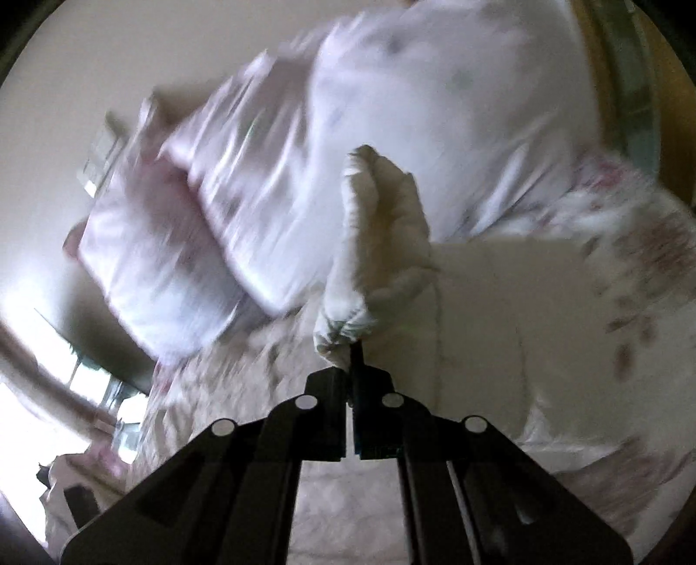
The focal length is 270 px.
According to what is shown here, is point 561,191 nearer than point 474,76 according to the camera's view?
No

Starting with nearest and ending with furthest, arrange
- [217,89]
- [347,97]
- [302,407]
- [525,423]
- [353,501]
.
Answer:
[302,407]
[525,423]
[353,501]
[347,97]
[217,89]

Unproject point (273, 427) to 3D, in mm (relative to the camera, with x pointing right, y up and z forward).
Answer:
(-21, -40, 65)

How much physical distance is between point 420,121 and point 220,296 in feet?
1.170

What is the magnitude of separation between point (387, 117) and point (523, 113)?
14.9cm

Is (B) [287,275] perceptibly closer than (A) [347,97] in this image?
No

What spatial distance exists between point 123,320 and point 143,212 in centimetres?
29.0

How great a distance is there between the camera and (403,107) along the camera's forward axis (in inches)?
8.20

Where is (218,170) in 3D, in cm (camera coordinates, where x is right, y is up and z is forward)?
(-16.0, 14.1, 27.9)

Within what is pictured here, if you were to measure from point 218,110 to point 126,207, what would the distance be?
0.219 metres

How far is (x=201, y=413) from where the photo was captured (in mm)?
335

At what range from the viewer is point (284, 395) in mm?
278

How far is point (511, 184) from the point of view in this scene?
24.8cm

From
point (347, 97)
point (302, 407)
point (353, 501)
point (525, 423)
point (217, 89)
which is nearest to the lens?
point (302, 407)

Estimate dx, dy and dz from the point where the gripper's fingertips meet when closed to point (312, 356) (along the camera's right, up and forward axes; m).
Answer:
(-0.042, -0.044, 0.165)

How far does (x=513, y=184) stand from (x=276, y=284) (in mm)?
320

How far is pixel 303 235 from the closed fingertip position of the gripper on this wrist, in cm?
19.8

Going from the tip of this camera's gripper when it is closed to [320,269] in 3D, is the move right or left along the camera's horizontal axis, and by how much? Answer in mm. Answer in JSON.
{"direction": "left", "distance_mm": 34}

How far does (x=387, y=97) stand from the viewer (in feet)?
0.682

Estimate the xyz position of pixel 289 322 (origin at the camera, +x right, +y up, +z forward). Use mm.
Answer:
(-81, -51, 358)

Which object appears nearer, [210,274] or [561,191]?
[561,191]

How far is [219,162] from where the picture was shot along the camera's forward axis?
0.271 metres

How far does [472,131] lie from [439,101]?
0.139 feet

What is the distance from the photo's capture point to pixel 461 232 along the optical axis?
29.4cm

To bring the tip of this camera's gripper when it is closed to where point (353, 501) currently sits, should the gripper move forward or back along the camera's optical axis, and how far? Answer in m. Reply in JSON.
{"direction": "forward", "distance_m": 0.037}

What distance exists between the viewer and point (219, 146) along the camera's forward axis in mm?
256

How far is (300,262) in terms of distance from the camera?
31.3 centimetres
